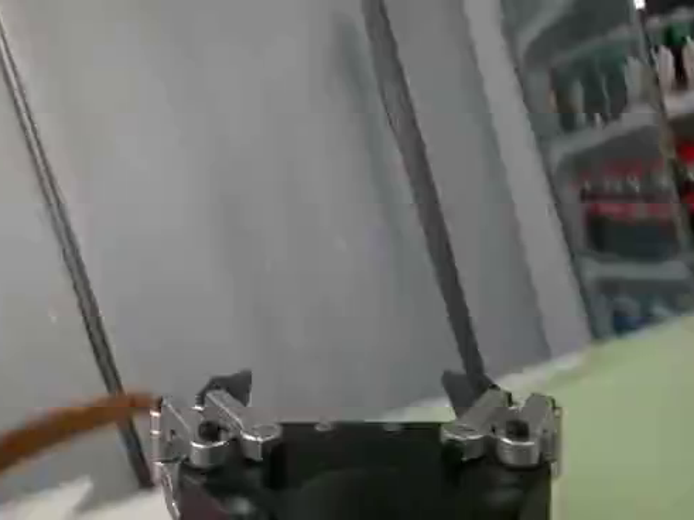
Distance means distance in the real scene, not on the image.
line length the point at (573, 320) to the point at (689, 55): 0.79 m
the point at (573, 320) depth from viewpoint: 1.55 m
viewer distance to the point at (342, 27): 1.58 m
the point at (482, 140) → the point at (175, 216) length: 1.09 m
distance from camera to the point at (689, 55): 1.12 m
